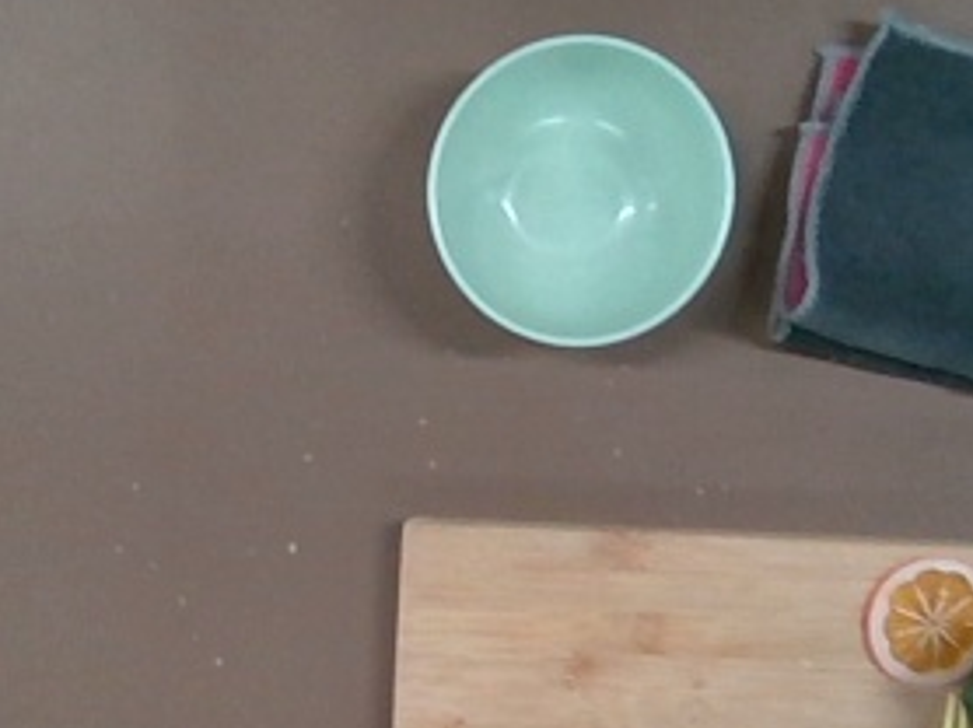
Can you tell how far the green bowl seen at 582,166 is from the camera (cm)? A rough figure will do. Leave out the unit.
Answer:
56
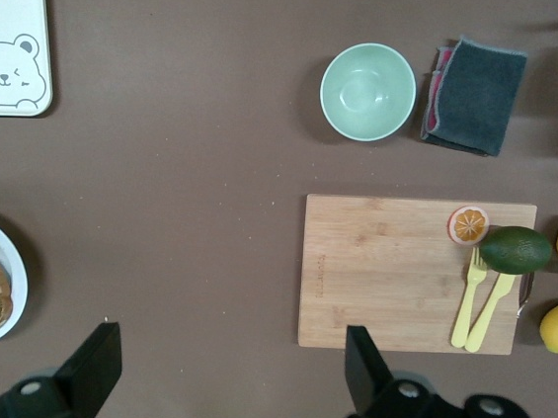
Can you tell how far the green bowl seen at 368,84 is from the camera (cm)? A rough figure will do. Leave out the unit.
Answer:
51
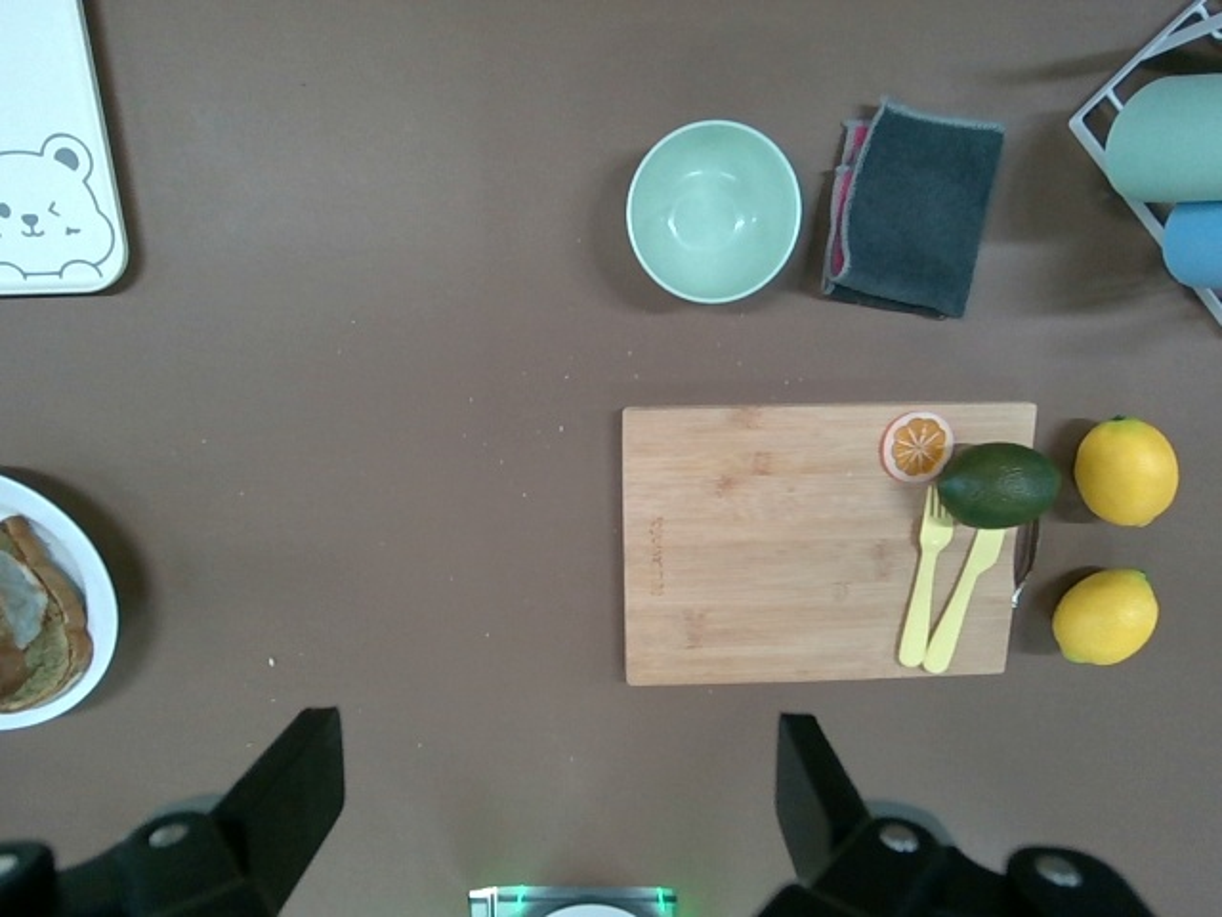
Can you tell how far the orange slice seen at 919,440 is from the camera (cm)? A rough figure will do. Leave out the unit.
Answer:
58
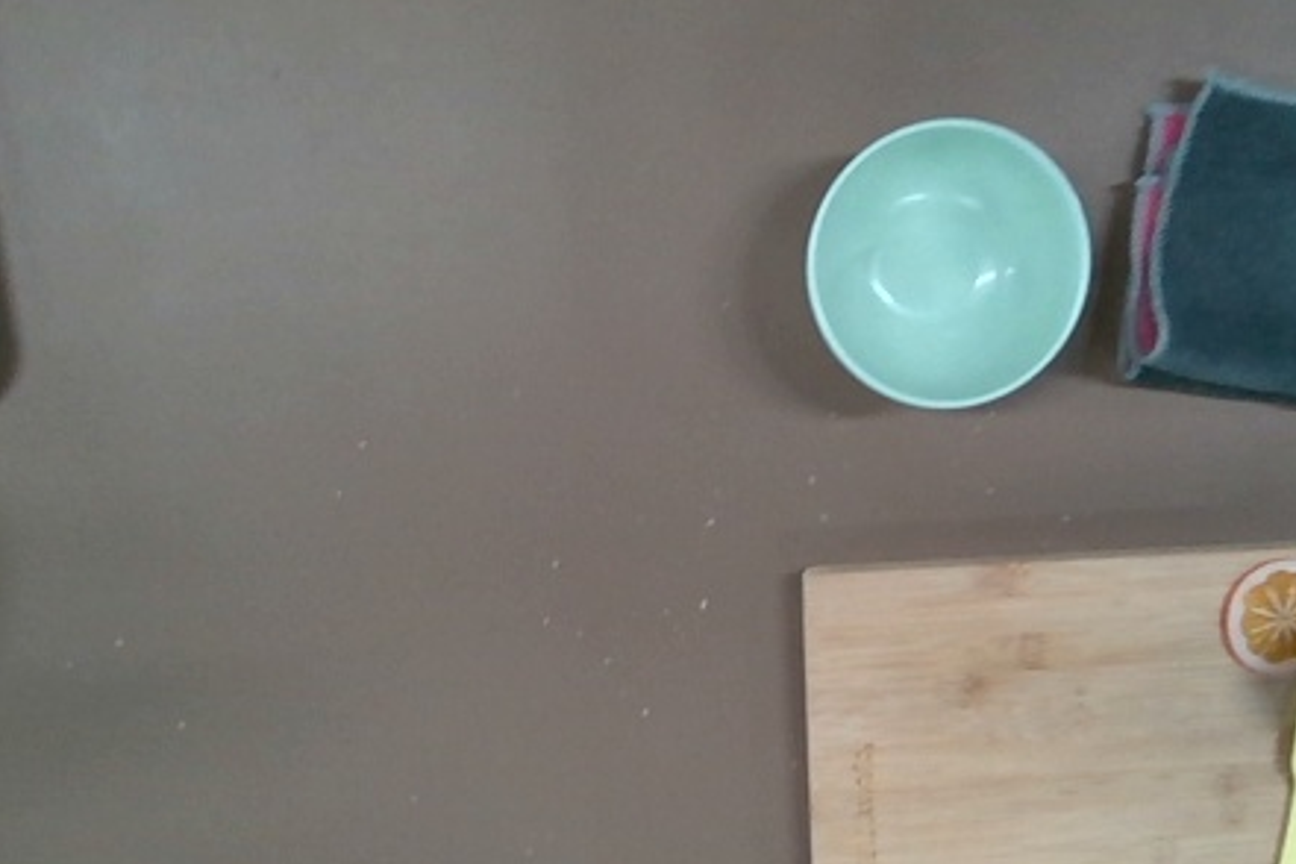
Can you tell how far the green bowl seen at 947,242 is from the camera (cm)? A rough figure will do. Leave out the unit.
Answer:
51
